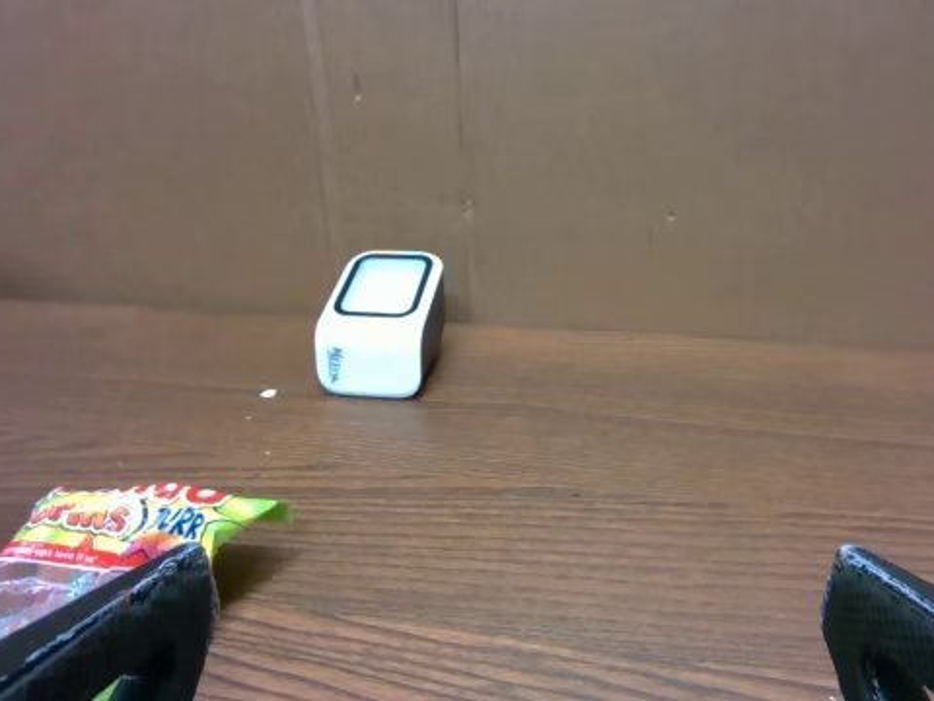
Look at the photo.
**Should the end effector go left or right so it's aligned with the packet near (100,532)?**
left

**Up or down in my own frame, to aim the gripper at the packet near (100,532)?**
down

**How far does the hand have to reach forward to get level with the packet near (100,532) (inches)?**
6.7

